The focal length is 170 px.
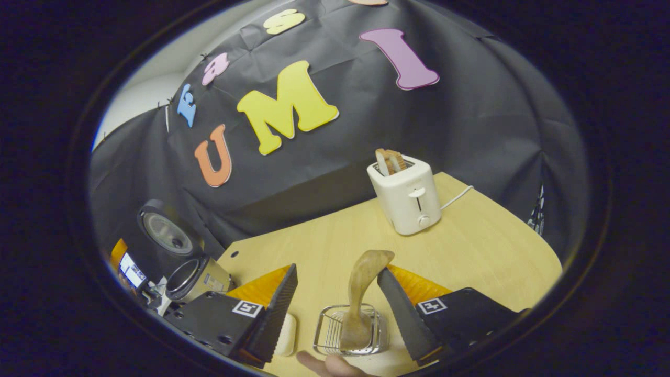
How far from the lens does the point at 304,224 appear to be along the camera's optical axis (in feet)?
2.296

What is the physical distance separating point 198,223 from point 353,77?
1274mm

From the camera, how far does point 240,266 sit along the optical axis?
1.935 feet

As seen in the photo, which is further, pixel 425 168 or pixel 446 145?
pixel 446 145

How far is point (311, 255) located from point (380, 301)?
10.59 inches

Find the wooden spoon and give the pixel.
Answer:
[364, 285]

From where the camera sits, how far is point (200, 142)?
711 mm

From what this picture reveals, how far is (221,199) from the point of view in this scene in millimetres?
789

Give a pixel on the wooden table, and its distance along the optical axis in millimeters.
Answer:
(471, 246), 242 millimeters

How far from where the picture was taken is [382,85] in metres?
0.385

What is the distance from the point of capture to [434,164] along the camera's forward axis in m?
0.511

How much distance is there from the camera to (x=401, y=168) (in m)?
0.374

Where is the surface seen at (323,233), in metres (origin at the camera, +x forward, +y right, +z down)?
(0.565, -0.028, 0.111)

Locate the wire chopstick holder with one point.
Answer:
(324, 330)

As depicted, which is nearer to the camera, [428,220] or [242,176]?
[428,220]

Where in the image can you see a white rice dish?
[288, 327]

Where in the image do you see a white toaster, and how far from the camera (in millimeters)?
[405,196], 316 millimeters

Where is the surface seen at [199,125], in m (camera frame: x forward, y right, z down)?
(0.666, -0.760, -0.507)

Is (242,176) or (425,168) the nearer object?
(425,168)

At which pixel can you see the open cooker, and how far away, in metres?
[196, 275], 0.276 metres

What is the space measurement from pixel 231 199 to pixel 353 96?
0.748 meters

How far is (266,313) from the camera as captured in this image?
66 millimetres

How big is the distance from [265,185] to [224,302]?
0.664m
